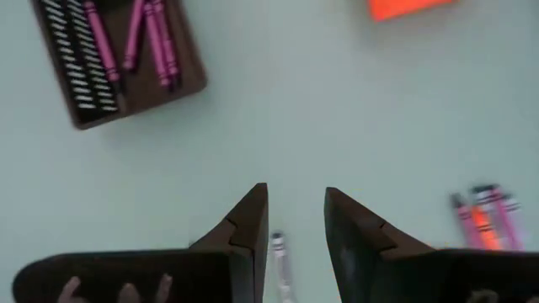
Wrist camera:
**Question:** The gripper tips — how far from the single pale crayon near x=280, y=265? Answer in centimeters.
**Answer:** around 16.2 cm

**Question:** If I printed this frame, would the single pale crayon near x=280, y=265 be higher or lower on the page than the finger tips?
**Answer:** lower

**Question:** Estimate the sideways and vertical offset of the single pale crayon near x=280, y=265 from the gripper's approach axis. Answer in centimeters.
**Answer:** left 0.4 cm, down 12.8 cm

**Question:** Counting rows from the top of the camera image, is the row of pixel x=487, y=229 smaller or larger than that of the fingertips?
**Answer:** larger

